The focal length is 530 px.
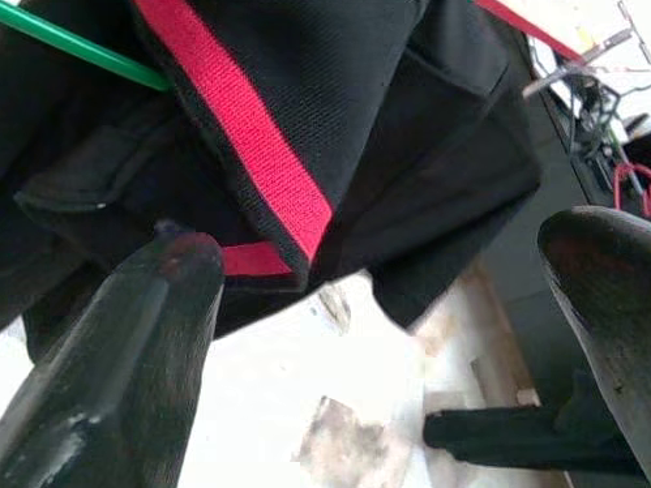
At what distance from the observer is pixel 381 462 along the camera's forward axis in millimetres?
1126

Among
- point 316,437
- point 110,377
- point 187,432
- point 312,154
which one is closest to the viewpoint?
point 110,377

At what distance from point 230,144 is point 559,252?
6.7cm

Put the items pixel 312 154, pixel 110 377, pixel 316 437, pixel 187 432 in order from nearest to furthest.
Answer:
pixel 110 377, pixel 187 432, pixel 312 154, pixel 316 437

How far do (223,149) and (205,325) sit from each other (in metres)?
0.04

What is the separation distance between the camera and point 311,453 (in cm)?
103.1

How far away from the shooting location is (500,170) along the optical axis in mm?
253

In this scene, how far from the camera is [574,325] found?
9.7 cm

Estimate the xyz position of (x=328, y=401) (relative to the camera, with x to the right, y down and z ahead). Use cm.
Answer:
(0.5, 32.5, 109.1)

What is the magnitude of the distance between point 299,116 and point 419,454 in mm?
1229

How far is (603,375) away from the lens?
8.8 cm

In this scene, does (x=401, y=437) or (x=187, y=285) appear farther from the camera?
(x=401, y=437)

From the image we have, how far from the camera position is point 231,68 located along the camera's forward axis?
0.10 metres

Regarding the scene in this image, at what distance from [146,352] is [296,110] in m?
0.07

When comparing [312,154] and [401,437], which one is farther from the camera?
[401,437]

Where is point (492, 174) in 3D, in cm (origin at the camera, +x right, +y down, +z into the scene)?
(8.0, -3.3, 25.3)

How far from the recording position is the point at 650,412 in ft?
0.25

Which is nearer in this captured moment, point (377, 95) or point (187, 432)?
point (187, 432)

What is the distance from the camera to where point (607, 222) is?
0.09m

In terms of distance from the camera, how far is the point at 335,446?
106.7 centimetres

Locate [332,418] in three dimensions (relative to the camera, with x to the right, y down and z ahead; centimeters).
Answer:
(1.3, 35.7, 108.5)

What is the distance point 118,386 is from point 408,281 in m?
0.26

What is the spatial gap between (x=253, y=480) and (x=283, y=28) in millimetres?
976
